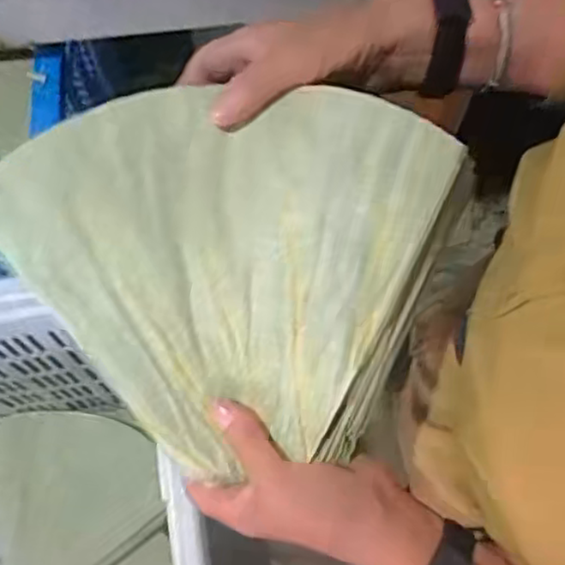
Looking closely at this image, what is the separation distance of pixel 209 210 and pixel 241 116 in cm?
5.7

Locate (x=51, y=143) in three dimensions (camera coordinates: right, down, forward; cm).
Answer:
(-12.7, -7.6, 38.4)

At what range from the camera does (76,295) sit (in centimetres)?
38.1

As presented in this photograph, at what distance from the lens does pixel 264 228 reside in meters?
0.384

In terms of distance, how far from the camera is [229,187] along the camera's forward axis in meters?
0.392

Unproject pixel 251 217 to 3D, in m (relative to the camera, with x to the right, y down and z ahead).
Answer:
(-0.017, -0.037, 0.387)

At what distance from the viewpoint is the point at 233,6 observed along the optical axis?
2.038ft

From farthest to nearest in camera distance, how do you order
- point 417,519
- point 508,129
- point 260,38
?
point 508,129 > point 260,38 > point 417,519

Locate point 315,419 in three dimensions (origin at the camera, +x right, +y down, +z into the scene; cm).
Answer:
(1.8, 7.7, 37.6)

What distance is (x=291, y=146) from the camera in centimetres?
38.8

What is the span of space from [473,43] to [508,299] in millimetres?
169

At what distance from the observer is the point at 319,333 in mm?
378

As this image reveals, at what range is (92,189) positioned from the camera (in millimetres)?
382

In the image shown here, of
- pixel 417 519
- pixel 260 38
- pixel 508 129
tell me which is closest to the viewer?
pixel 417 519

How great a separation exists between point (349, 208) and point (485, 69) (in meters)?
0.143

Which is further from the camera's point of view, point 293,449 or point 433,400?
point 433,400

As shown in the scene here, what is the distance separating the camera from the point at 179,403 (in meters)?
0.387

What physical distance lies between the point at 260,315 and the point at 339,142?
106 mm

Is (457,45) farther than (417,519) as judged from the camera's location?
Yes

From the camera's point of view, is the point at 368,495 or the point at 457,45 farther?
the point at 457,45

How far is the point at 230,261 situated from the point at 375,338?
9.2 centimetres

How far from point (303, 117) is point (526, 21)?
0.158 m

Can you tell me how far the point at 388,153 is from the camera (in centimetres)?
37.8
